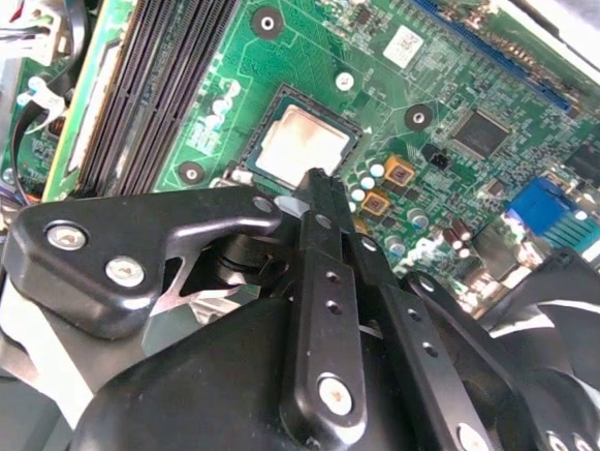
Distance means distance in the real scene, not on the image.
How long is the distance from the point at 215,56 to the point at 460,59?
100mm

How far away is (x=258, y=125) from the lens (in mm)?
180

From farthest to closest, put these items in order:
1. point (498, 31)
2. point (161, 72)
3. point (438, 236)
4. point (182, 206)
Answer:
point (438, 236), point (161, 72), point (498, 31), point (182, 206)

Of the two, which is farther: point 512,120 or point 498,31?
point 512,120

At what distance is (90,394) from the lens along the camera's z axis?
61 mm

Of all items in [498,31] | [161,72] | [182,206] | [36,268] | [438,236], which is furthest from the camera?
[438,236]

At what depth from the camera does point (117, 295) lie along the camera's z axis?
6.6cm

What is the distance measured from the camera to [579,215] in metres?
0.182

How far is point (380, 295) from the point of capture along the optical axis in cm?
9.8

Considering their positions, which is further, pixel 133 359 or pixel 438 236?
pixel 438 236

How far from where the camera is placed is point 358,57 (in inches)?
6.55

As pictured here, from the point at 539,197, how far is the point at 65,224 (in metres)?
0.194

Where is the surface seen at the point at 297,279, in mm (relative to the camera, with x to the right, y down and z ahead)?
(-1, 12, 92)

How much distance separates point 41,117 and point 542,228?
8.93 inches

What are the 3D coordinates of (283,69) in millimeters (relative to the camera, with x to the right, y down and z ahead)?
(-7, -65, 169)

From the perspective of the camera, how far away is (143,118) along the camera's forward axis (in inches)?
6.82

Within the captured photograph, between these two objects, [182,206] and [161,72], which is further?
[161,72]

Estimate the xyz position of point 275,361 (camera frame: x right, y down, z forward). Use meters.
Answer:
(-0.004, 0.024, 0.073)

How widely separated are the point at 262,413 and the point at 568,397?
0.116 metres

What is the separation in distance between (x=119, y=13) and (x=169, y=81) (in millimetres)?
34

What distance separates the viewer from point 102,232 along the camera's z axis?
0.076 meters

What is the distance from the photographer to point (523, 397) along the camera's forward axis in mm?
91

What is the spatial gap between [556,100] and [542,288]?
0.076 metres
